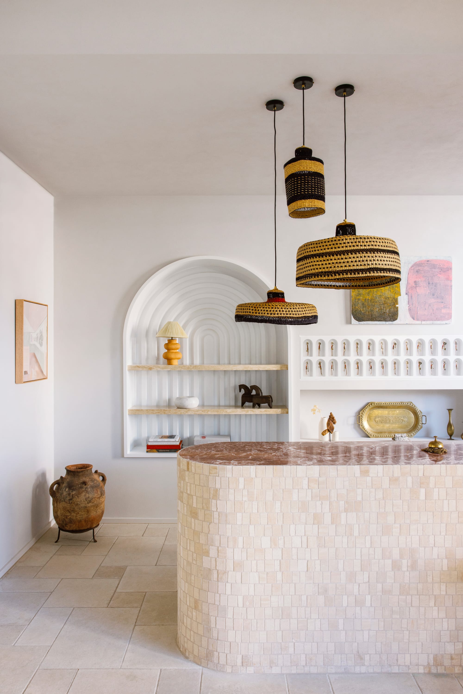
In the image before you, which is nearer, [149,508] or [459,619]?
[459,619]

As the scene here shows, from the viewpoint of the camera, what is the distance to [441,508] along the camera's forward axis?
242 centimetres

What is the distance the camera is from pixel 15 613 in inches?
119

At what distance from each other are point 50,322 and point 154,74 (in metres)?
2.68

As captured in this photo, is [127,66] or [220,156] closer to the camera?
[127,66]

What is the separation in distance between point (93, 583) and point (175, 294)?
2633 millimetres

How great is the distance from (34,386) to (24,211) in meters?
1.42

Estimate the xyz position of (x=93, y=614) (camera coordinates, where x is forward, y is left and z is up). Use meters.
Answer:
(3.00, 0.84, -1.62)

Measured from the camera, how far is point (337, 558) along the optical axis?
7.94ft

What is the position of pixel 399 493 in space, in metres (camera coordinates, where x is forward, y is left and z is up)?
(2.41, -0.82, -0.71)

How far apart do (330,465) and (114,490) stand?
2773 mm

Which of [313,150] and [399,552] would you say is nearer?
[399,552]

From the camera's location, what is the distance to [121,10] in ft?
7.67

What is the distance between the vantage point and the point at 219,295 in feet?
16.1

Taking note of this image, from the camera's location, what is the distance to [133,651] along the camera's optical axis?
8.60 ft

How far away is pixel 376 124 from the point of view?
3.09 meters

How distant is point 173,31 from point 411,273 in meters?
3.14

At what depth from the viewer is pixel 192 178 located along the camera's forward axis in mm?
4094

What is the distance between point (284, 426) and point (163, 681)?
8.33 feet

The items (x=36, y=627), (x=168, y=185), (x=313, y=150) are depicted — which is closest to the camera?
(x=36, y=627)

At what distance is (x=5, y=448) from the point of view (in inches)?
141

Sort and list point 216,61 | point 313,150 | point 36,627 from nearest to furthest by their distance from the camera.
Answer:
point 216,61 < point 36,627 < point 313,150

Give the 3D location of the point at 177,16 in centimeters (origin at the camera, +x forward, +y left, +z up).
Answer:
(234, 25, 157)
